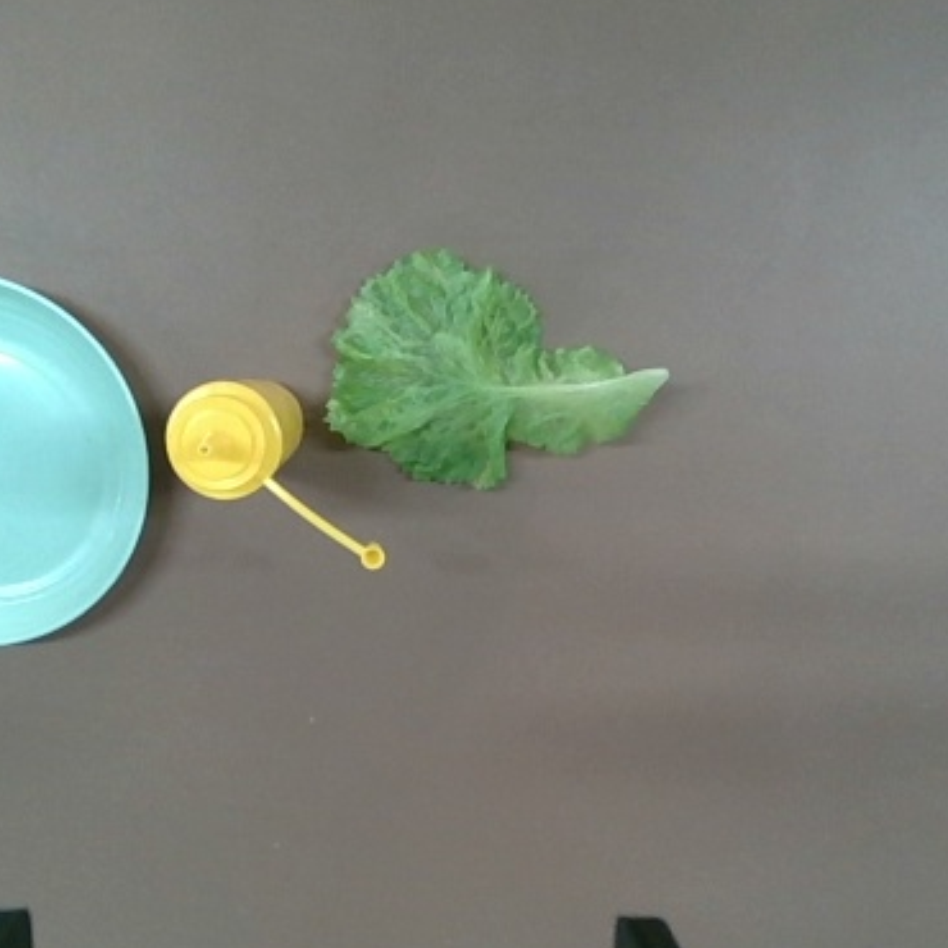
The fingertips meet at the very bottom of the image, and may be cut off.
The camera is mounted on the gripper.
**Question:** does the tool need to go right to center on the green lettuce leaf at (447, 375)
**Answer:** Yes.

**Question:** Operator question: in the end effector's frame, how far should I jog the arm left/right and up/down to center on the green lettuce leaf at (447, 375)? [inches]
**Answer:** Right by 1.6 inches, up by 4.9 inches.

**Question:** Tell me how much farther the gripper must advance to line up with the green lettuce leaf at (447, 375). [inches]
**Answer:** 14.6 inches.

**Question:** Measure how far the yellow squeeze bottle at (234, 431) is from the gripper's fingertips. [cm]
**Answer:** 26.5 centimetres.

